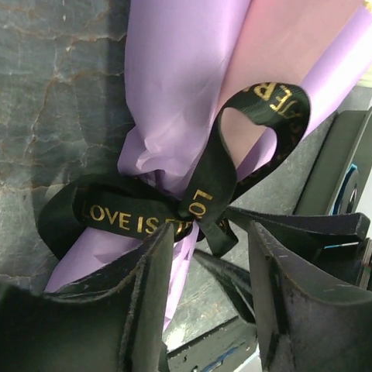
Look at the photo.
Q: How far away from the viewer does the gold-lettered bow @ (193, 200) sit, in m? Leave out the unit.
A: 0.17
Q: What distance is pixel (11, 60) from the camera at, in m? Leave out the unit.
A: 0.15
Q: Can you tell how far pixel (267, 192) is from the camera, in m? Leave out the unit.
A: 0.42
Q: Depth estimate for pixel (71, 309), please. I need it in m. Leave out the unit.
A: 0.05
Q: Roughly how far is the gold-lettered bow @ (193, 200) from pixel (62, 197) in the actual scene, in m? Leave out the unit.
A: 0.07
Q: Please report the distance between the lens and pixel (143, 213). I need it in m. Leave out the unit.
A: 0.17
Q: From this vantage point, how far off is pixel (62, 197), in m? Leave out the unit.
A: 0.17
